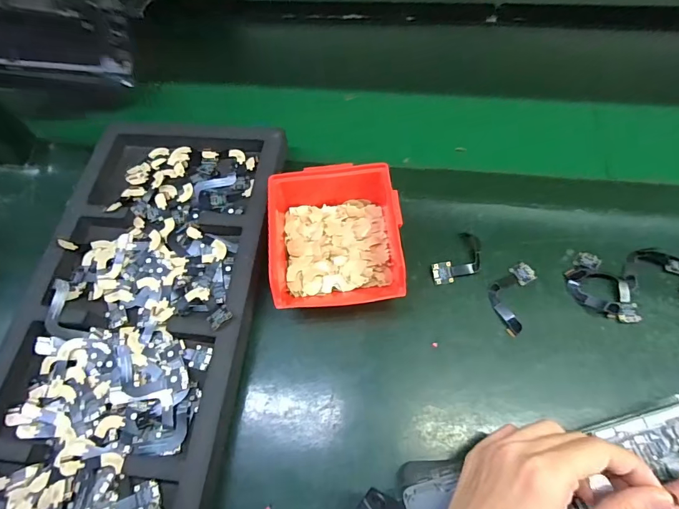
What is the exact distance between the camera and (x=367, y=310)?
0.406m

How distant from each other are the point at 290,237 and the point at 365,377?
0.531ft

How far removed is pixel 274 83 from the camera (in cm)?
94.6

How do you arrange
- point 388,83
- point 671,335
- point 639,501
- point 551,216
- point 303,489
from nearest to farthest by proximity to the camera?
point 639,501 < point 303,489 < point 671,335 < point 551,216 < point 388,83

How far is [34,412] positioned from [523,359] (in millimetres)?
446

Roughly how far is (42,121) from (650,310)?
2.320ft

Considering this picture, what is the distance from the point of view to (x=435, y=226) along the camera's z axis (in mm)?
451

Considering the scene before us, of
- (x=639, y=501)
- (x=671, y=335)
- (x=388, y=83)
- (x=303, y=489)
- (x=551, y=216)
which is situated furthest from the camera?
(x=388, y=83)

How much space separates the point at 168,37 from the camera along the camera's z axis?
807mm

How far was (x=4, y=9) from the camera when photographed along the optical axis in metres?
0.514

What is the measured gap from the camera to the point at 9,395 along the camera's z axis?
36.9 cm

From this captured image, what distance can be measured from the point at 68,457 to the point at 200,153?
332 mm

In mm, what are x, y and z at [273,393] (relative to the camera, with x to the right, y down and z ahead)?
(-60, 126, 373)

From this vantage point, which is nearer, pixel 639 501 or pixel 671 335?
pixel 639 501

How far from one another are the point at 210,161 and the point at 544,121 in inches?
17.04

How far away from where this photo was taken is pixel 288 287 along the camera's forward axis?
1.332 feet

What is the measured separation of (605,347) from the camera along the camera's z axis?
0.376 m

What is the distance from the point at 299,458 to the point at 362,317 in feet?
0.445

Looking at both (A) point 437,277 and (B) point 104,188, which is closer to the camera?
(A) point 437,277

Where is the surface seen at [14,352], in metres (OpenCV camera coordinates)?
(-0.305, 0.092, 0.385)

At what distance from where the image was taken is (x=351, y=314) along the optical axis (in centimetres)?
40.5

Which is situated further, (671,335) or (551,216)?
(551,216)

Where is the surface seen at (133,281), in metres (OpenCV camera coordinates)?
(-0.210, 0.027, 0.417)
